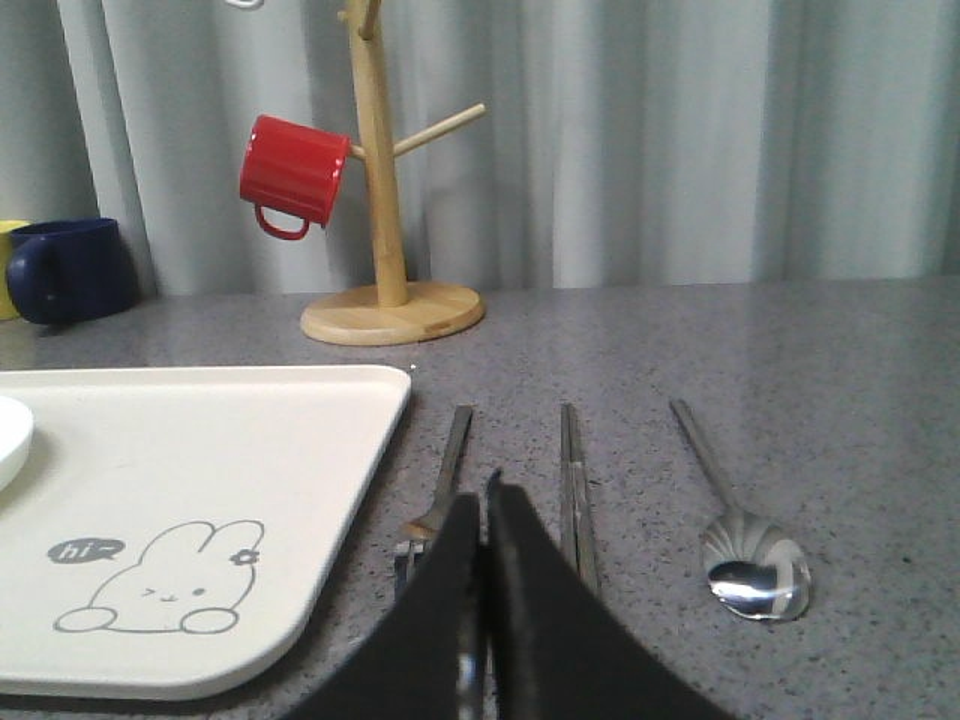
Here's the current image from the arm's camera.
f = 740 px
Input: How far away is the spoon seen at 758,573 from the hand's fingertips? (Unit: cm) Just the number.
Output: 18.9
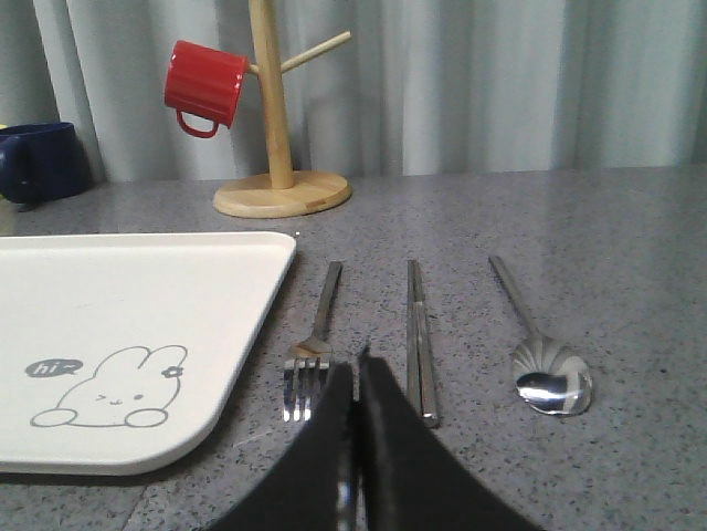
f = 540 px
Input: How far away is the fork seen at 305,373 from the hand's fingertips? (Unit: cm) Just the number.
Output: 15.5
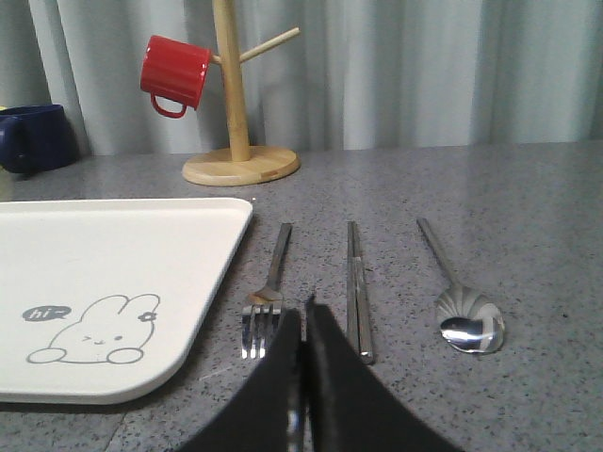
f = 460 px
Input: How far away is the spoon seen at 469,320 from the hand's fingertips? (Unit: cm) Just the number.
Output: 18.3
